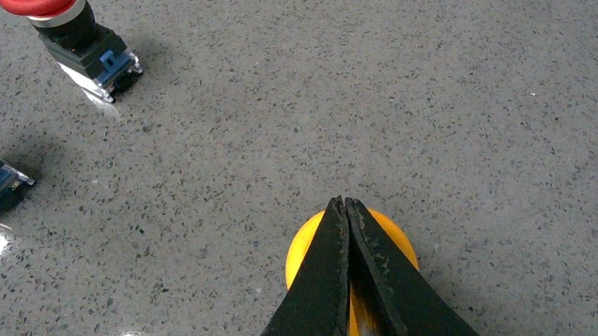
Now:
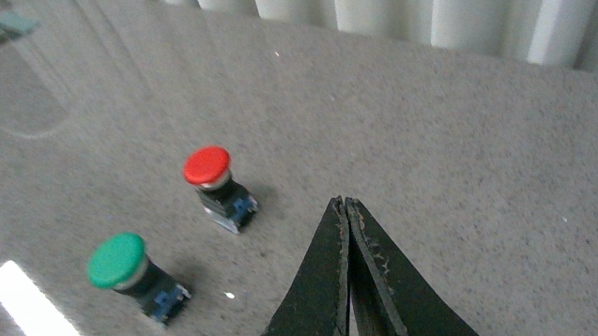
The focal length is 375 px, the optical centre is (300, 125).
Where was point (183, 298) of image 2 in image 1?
[21, 185]
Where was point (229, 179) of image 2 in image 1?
[84, 15]
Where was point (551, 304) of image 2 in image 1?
[509, 189]
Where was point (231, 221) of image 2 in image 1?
[98, 82]
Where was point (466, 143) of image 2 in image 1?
[424, 1]
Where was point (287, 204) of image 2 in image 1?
[186, 65]
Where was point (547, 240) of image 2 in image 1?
[512, 117]
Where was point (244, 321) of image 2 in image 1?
[112, 214]
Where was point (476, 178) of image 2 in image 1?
[433, 43]
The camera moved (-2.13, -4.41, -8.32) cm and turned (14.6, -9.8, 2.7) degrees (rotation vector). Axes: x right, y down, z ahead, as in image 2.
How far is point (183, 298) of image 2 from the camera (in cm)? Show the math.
In image 1: (21, 185)
Lens distortion: small
Corrected for the turn = (21, 185) rotated by (-14.6, 9.8, -2.7) degrees = (99, 289)
Parallax in x = 99 - 183 = -84 px
Pixels from centre = 99 - 300 = -201 px
Depth = (focal length * move right - pixels from centre * move ahead) / parallax = (375 * (-2.13) - (-201) * (-8.32)) / (-84) = (-798.75 - 1672.32) / (-84) = -2471.07 / (-84) = 29.4 cm
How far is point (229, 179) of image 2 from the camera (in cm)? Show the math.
In image 1: (84, 15)
Lens distortion: small
Corrected for the turn = (84, 15) rotated by (-14.6, 9.8, -2.7) degrees = (166, 126)
Parallax in x = 166 - 229 = -63 px
Pixels from centre = 166 - 300 = -134 px
Depth = (focal length * move right - pixels from centre * move ahead) / parallax = (375 * (-2.13) - (-134) * (-8.32)) / (-63) = (-798.75 - 1114.88) / (-63) = -1913.63 / (-63) = 30.4 cm
